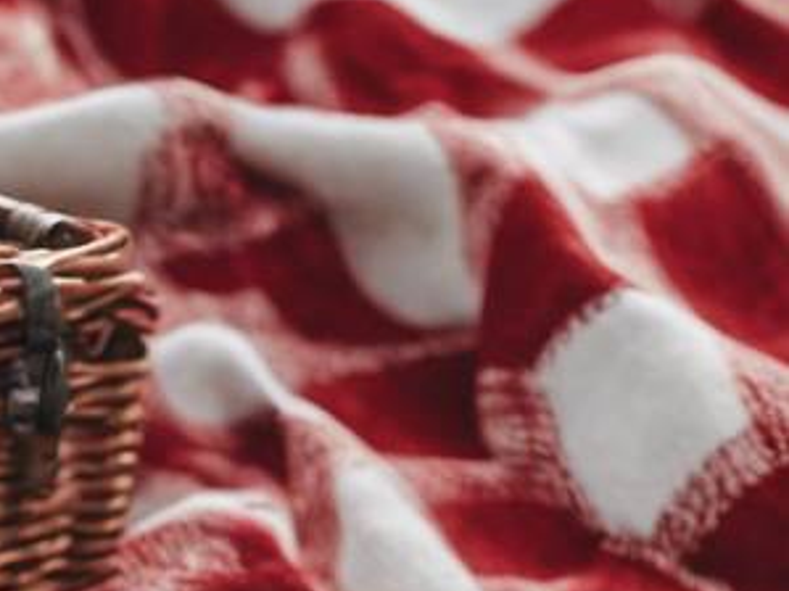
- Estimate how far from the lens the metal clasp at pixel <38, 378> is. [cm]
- 132.3 centimetres.
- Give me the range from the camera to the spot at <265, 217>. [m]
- 1.584 metres.
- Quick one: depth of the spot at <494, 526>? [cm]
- 145.5 centimetres.
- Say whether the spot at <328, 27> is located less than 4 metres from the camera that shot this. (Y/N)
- Y.
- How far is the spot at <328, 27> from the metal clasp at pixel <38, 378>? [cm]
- 38.6 centimetres.
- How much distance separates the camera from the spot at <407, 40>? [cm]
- 164.9 centimetres.
